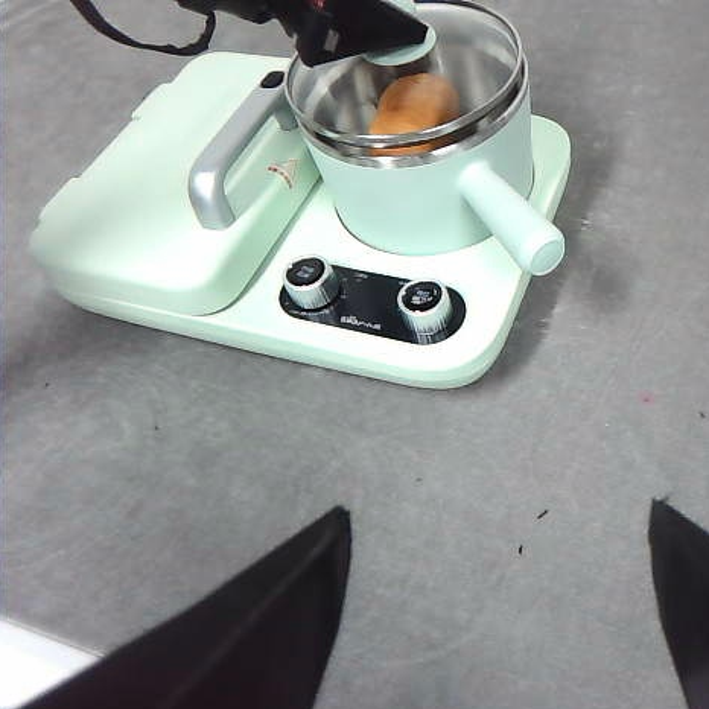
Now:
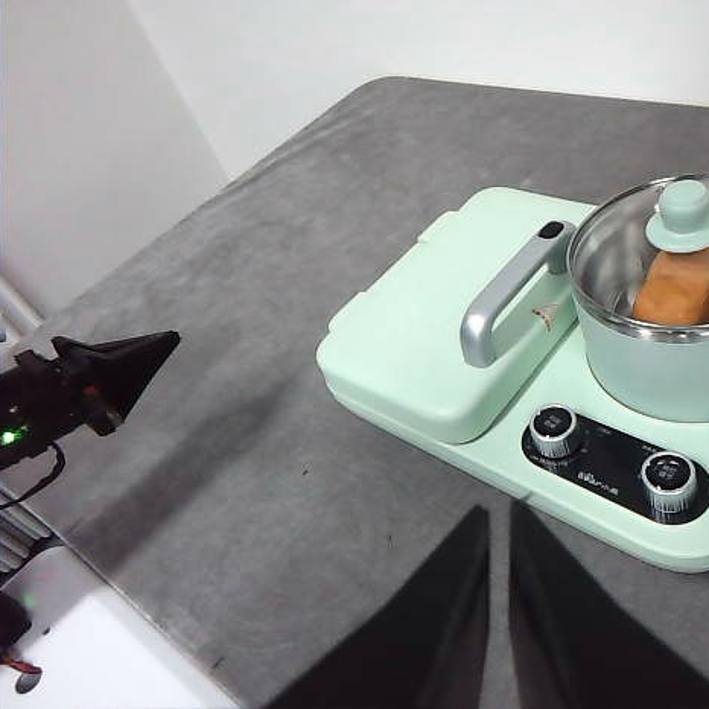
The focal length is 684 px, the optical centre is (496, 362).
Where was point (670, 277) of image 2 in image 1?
[399, 108]
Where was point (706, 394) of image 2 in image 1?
[449, 220]
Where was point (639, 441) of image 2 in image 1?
[396, 279]
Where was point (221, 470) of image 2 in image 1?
out of view
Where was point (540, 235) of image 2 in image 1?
[262, 85]
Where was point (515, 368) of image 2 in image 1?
[259, 228]
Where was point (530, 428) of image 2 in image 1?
[285, 284]
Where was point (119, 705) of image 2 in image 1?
out of view
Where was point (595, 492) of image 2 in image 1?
[359, 331]
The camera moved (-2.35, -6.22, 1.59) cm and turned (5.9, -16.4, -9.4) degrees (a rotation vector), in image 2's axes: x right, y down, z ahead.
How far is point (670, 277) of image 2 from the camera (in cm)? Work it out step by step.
In image 1: (399, 108)
Lens distortion: small
Corrected for the turn = (399, 108) rotated by (-5.9, 16.4, 9.4) degrees = (632, 188)
Parallax in y = 188 - 277 = -89 px
Pixels from centre = 188 - 362 = -174 px
Depth = (focal length * move down - pixels from centre * move ahead) / parallax = (684 * (-6.22) - (-174) * 1.59) / (-89) = (-4254.48 - (-276.66)) / (-89) = -3977.82 / (-89) = 44.7 cm
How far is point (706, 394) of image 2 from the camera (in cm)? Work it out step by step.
In image 1: (449, 220)
Lens distortion: small
Corrected for the turn = (449, 220) rotated by (-5.9, 16.4, 9.4) degrees = (664, 300)
Parallax in y = 300 - 394 = -94 px
Pixels from centre = 300 - 362 = -62 px
Depth = (focal length * move down - pixels from centre * move ahead) / parallax = (684 * (-6.22) - (-62) * 1.59) / (-94) = (-4254.48 - (-98.58)) / (-94) = -4155.9 / (-94) = 44.2 cm
